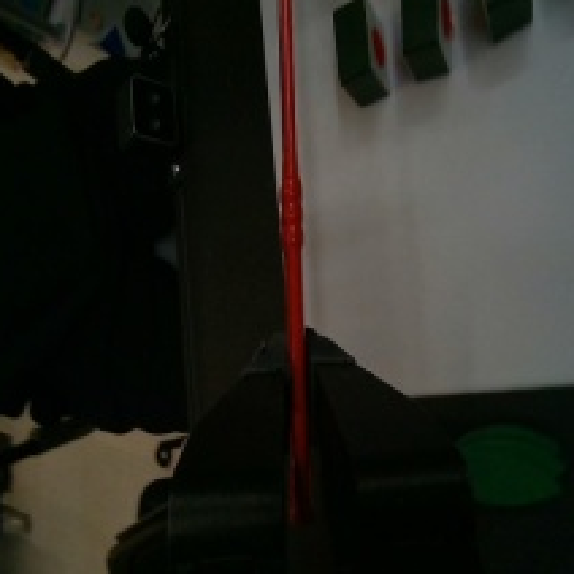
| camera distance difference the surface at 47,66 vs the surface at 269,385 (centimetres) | 59.7 |
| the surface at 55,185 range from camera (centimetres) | 53.2 |
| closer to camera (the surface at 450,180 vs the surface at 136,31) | surface at 450,180 |
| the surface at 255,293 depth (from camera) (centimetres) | 34.3 |
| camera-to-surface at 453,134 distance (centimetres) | 27.2 |
